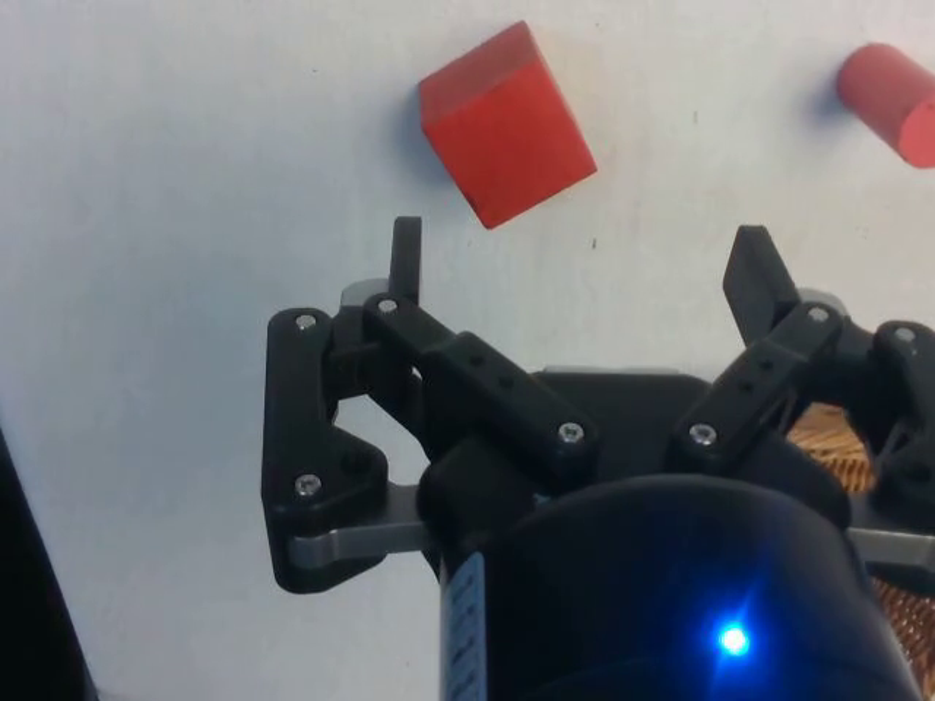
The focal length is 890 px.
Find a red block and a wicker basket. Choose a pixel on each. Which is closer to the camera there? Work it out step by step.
Red block: at (498, 123), depth ≈ 31.7 cm
Wicker basket: at (823, 431), depth ≈ 46.4 cm
Compare the depths: 31.7 < 46.4
Closer to the camera: red block
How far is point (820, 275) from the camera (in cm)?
42.4
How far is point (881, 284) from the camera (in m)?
0.429
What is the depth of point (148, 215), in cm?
38.7
